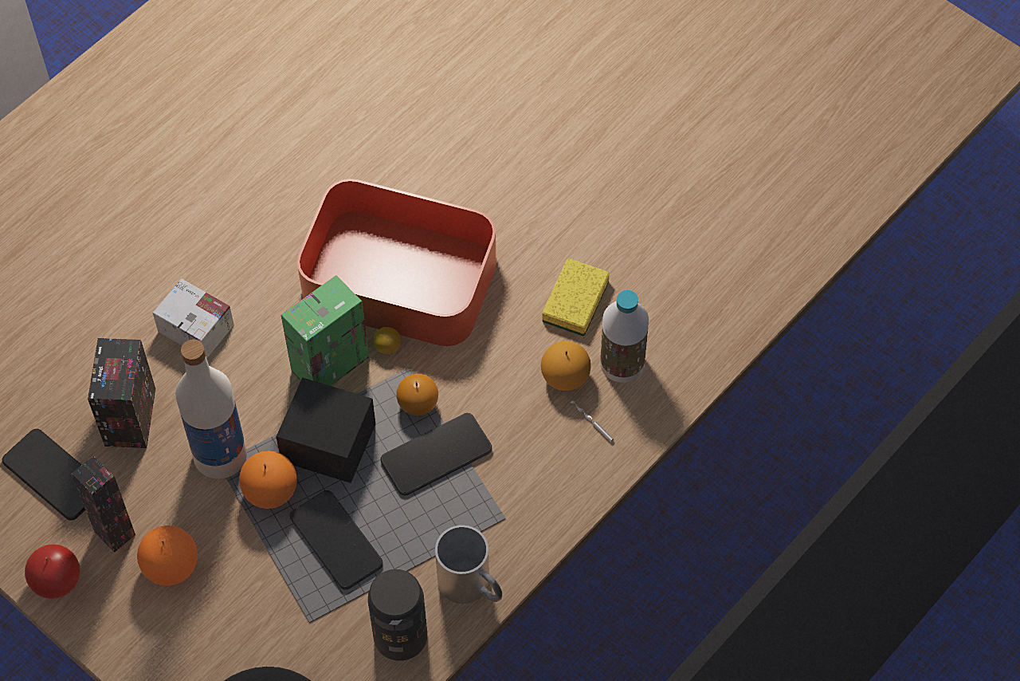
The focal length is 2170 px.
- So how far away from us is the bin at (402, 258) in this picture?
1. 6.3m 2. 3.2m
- 2
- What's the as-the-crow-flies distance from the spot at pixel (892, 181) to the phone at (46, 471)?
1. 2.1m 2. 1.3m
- 2
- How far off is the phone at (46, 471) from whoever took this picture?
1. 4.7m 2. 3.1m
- 2
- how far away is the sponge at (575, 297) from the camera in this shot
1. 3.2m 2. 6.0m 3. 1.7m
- 1
